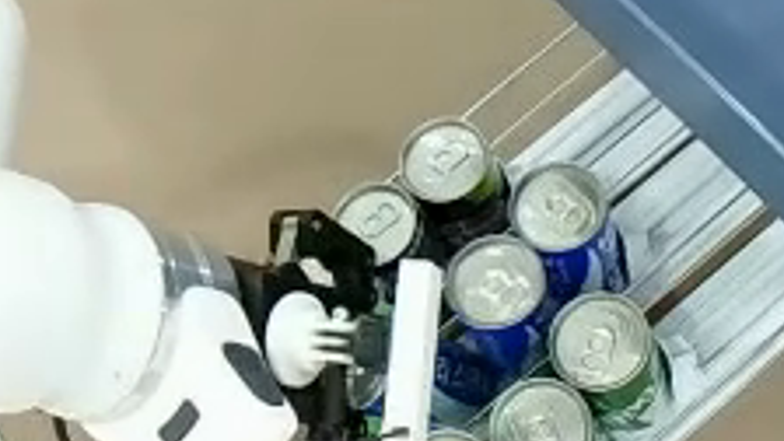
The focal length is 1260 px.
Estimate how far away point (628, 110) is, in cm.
82.3
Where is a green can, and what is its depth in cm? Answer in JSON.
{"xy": [607, 355], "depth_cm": 62.4}
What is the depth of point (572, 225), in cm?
65.8
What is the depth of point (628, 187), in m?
0.804
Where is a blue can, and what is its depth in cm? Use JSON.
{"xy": [561, 215], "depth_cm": 65.8}
